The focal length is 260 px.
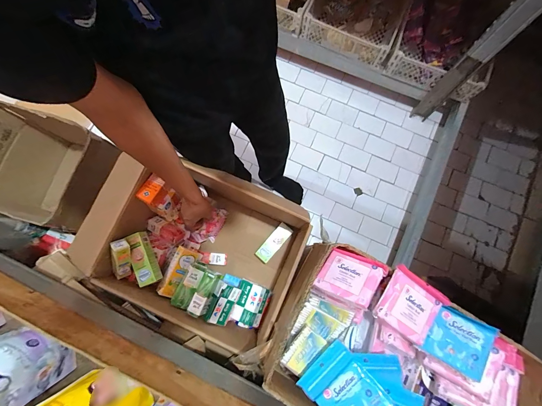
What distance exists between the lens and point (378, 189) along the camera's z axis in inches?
49.99

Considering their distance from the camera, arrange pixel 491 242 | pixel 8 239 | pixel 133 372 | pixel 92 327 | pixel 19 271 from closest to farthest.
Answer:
pixel 133 372
pixel 92 327
pixel 19 271
pixel 8 239
pixel 491 242

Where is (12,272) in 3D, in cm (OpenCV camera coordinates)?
(-45.8, 12.4, 46.1)

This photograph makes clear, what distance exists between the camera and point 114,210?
2.168ft

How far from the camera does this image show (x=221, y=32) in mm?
320

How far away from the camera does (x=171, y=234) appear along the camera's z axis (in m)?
0.667

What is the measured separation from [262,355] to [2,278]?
0.458 m

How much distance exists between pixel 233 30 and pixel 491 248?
146.3 cm

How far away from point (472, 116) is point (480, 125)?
0.063 m

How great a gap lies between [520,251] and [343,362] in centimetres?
128.4

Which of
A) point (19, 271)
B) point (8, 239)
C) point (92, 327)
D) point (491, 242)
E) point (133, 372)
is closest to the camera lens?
point (133, 372)

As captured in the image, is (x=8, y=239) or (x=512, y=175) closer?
(x=8, y=239)

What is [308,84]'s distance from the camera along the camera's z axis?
1.352 meters

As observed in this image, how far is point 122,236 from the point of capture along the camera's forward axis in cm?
59.0

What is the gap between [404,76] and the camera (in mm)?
1180

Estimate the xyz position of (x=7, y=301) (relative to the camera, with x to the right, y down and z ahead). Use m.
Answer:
(-0.399, 0.149, 0.394)

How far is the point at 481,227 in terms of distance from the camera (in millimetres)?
1242

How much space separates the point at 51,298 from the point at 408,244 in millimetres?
1156

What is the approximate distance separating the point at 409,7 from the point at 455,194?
904 mm

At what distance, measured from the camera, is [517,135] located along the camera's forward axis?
1.341 m

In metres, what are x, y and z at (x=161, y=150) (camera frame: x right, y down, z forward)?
(-0.182, -0.086, 0.431)

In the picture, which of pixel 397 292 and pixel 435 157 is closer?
pixel 397 292

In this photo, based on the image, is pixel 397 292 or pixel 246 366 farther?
pixel 246 366
